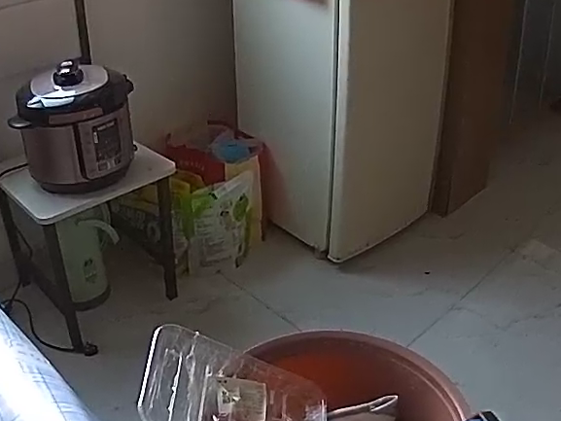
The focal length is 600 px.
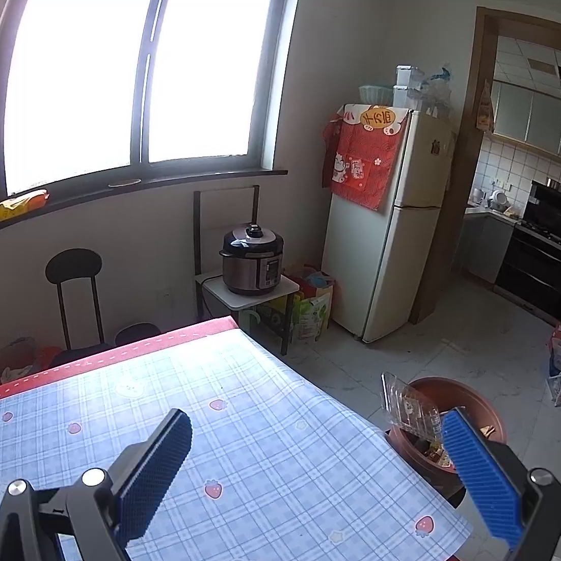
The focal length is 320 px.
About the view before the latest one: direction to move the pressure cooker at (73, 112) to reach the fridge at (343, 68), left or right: right
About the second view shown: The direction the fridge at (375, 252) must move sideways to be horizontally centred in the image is left.
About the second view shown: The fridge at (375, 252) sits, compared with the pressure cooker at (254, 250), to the right in the photo.
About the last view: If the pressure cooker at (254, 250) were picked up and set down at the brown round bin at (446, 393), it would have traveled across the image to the right.
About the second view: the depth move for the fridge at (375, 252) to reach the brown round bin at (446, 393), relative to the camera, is closer
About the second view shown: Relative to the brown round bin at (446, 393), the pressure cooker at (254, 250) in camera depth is farther.
